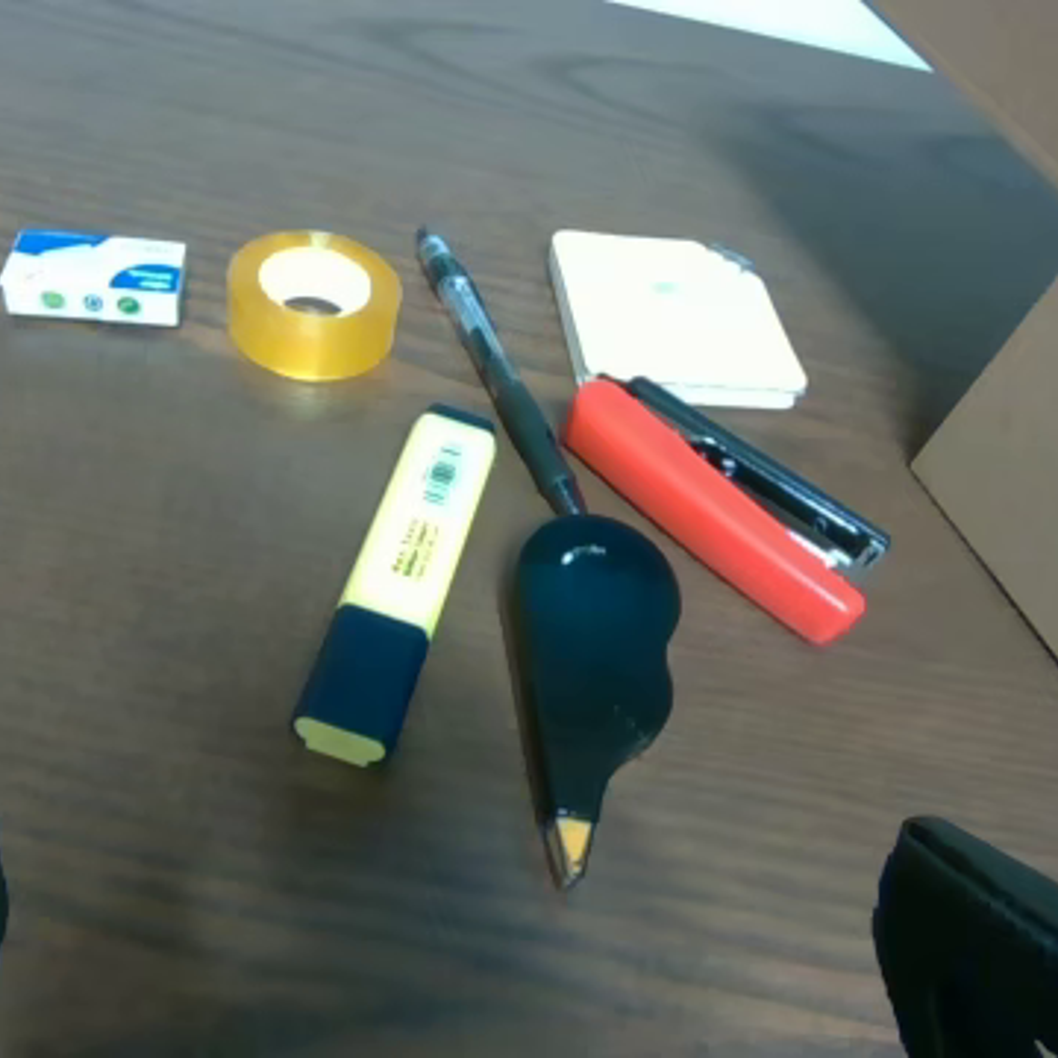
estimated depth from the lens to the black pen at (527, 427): 29.5 centimeters
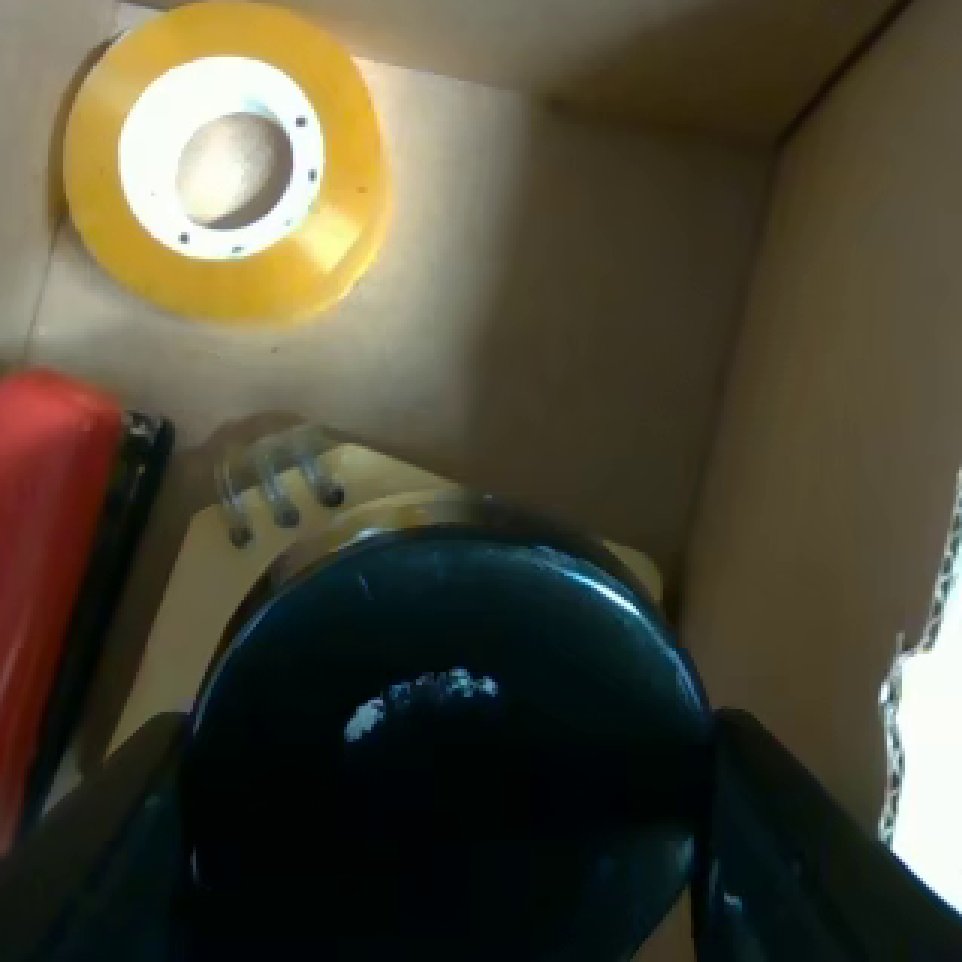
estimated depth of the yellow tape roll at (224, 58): 16.4 centimeters
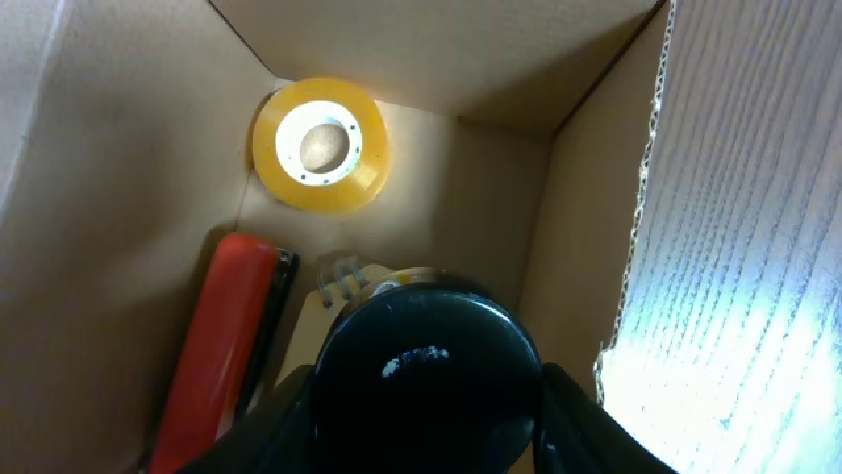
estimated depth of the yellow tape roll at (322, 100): 18.6 centimeters
